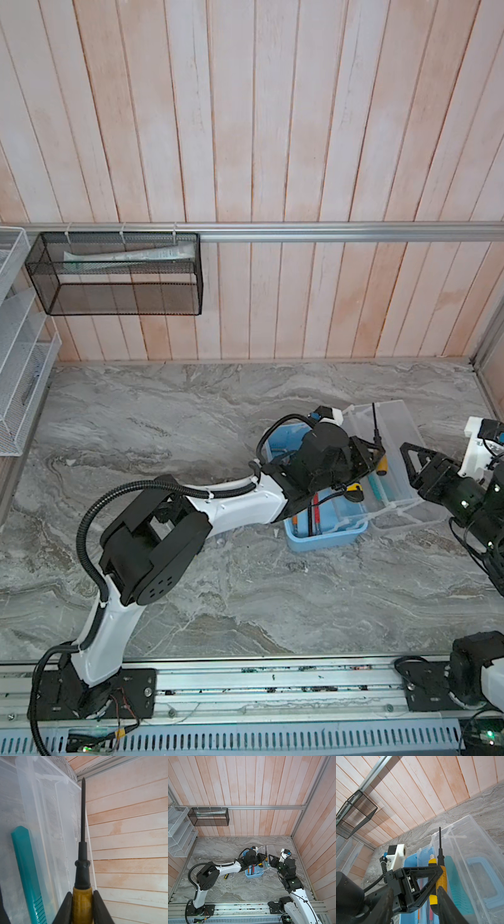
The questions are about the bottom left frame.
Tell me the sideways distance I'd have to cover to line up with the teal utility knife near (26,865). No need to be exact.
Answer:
7 centimeters to the left
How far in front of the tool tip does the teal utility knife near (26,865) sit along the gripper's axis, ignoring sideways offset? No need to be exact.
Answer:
3 centimeters
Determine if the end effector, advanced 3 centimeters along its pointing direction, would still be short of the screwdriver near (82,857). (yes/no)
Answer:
no
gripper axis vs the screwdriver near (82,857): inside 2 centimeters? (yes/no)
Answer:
no
